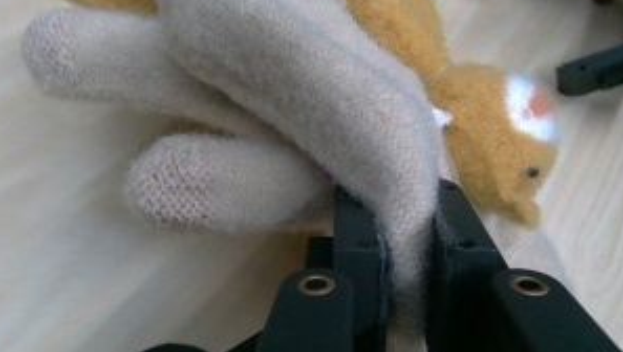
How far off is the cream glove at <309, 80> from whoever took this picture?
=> Roughly 8.5 cm from the viewpoint.
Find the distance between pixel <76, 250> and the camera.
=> 14.9 cm.
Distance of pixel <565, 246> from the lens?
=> 19.0 cm from the camera.
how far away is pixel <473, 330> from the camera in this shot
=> Somewhere near 7.5 cm.
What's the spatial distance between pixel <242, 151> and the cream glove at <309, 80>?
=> Somewhere around 2.6 cm.
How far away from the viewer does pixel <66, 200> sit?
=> Roughly 15.5 cm from the viewpoint.
